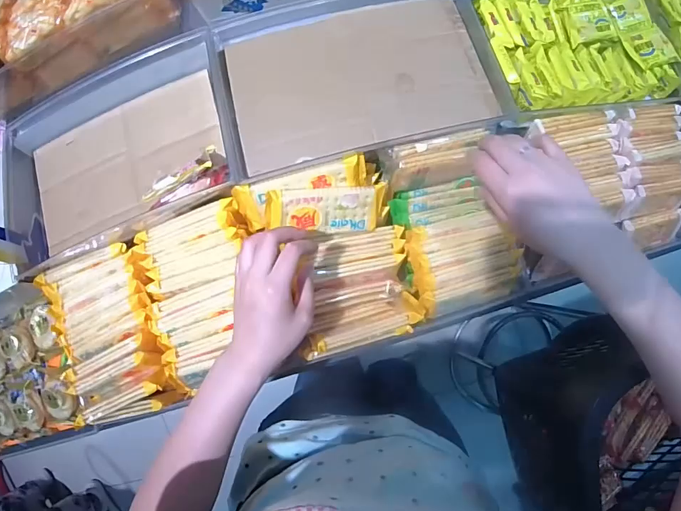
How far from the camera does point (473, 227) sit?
19.83 inches

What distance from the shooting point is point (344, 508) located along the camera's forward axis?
8.60 inches

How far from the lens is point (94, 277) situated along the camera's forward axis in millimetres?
463

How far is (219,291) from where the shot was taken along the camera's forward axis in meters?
0.454

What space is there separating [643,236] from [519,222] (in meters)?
0.365

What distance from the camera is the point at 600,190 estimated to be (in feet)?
1.512

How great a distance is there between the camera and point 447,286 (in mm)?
489

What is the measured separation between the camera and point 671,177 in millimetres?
474

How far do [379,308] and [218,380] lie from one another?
8.01 inches

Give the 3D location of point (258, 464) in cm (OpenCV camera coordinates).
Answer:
(-9.1, 21.2, 41.8)

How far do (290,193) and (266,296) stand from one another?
12.1cm

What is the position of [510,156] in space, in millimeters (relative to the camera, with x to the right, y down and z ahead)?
(127, -78, 313)

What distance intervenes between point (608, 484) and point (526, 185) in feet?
1.816

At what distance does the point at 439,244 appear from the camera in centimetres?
49.7

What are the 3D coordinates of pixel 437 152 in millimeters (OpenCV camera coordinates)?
(99, -109, 447)

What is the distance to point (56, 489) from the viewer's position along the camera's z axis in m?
1.295
